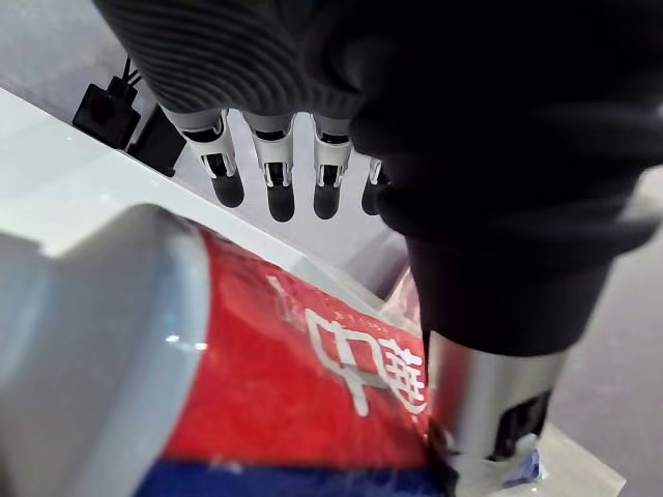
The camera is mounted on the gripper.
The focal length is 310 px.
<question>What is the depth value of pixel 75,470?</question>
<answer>4.9 cm</answer>
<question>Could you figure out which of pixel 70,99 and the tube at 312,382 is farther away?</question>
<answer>Pixel 70,99</answer>
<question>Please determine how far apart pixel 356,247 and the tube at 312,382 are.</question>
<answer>53.9 cm</answer>
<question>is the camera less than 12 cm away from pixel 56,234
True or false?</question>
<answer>False</answer>
